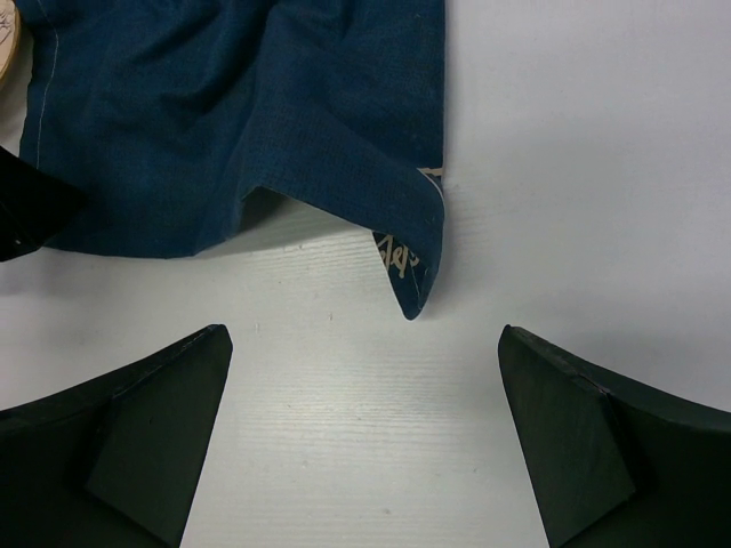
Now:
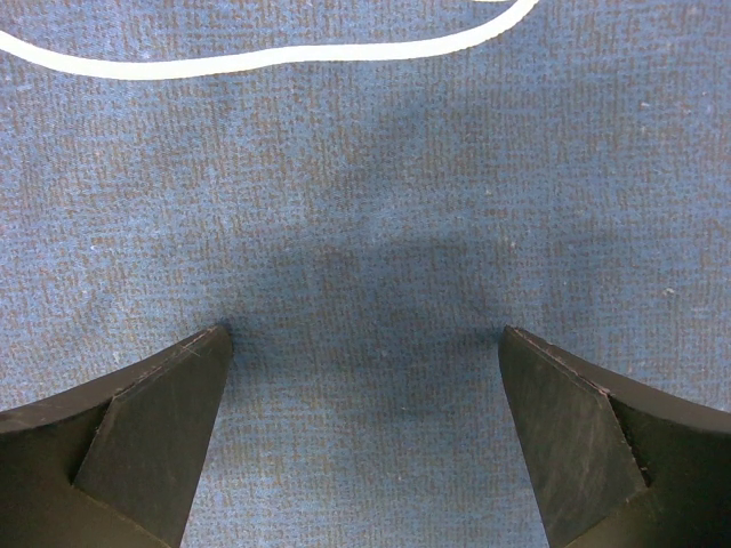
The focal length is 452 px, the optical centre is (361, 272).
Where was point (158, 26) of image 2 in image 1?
out of view
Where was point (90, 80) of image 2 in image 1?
out of view
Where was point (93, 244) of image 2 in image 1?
out of view
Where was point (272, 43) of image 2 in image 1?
out of view
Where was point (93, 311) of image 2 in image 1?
out of view
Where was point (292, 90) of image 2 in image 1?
out of view
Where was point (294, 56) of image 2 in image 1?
out of view
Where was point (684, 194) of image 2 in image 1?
out of view
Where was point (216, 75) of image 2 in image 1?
out of view
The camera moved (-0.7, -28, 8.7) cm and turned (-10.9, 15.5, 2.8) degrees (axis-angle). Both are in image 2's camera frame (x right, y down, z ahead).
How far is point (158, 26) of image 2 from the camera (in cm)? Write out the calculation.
Same point in image 1: out of view, so can't triangulate
Estimated depth ≈ 13.2 cm
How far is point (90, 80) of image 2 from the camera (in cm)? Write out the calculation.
Same point in image 1: out of view, so can't triangulate
Estimated depth ≈ 13.4 cm
